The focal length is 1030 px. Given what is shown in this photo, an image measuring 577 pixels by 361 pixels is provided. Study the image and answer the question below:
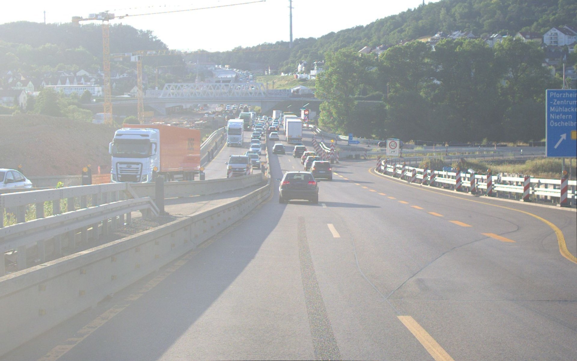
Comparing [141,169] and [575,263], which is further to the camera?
[141,169]

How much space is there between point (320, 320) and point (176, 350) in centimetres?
239

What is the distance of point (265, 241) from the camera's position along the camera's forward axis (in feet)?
72.8

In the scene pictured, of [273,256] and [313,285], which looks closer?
[313,285]

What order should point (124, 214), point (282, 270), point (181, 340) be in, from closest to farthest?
point (181, 340), point (282, 270), point (124, 214)

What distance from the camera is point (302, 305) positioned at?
473 inches

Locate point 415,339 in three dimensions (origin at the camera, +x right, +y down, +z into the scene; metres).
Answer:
(1.22, 1.52, 9.72)

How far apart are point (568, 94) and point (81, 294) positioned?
3811cm

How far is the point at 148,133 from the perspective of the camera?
2576 inches

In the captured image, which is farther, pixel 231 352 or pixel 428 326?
pixel 428 326

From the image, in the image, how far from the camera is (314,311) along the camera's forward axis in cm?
1164

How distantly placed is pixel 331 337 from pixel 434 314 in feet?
6.80

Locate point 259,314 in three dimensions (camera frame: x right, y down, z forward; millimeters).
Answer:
(-294, 1481, 11186)

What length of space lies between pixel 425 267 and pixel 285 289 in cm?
403

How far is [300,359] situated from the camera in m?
8.63

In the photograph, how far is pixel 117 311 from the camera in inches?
447

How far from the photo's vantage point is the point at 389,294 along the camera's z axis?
13.2 m

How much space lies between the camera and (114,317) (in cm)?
1083

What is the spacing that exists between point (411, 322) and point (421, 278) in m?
4.21

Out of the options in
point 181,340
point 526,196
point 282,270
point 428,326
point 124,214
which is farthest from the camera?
point 526,196

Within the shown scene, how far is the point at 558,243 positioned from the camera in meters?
23.3

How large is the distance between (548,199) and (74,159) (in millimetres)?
40220

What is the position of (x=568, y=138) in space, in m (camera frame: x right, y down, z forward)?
(12.46, -1.68, 45.52)
